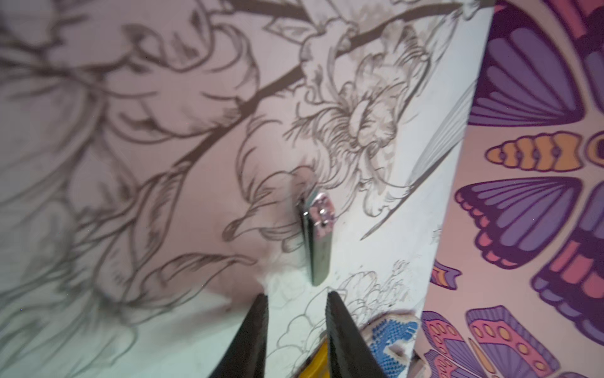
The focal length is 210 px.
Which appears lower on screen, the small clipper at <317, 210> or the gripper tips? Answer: The gripper tips
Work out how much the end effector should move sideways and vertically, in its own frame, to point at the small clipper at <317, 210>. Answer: Right: 0.3 inches and up: 1.5 inches
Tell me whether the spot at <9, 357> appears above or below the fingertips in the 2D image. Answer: Below
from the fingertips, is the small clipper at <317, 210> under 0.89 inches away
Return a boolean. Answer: False
